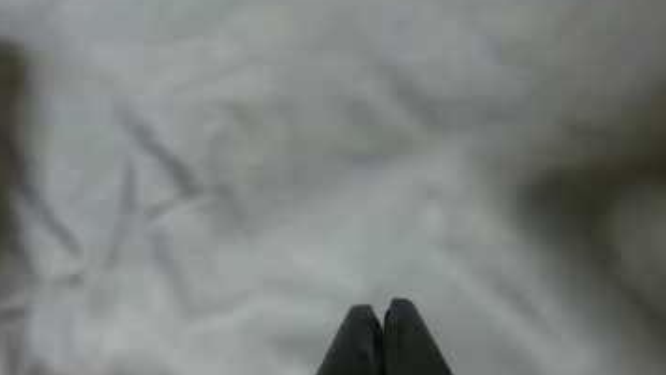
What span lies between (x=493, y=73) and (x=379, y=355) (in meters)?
0.074

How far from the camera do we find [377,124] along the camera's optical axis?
0.149 m

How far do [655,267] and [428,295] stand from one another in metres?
0.052

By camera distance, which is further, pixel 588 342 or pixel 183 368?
pixel 183 368

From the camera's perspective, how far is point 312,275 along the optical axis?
16.8 cm

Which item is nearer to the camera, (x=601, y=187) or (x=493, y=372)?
(x=601, y=187)

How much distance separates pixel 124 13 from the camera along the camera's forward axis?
0.690ft

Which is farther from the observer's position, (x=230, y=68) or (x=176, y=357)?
(x=176, y=357)

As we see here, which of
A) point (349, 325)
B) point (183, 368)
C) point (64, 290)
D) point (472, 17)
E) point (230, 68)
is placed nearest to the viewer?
point (349, 325)

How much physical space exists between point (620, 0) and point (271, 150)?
0.325ft

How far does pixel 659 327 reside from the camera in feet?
0.372

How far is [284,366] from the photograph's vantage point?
0.179 metres

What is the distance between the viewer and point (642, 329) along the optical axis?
0.378 feet

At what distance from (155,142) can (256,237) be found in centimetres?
5.4

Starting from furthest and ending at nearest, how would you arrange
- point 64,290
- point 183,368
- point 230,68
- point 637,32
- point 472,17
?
point 64,290
point 183,368
point 230,68
point 472,17
point 637,32

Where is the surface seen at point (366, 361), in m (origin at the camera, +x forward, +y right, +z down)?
(0.075, 0.004, 0.021)

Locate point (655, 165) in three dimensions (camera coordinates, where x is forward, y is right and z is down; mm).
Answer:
(110, 61, -4)

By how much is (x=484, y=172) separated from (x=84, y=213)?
166 millimetres

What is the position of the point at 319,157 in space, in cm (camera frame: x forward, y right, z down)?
(16.2, -0.3, -0.8)

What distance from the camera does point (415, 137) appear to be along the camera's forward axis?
0.467ft

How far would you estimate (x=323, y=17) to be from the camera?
6.12 inches

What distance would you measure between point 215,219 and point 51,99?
0.104 meters

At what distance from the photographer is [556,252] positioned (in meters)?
0.124
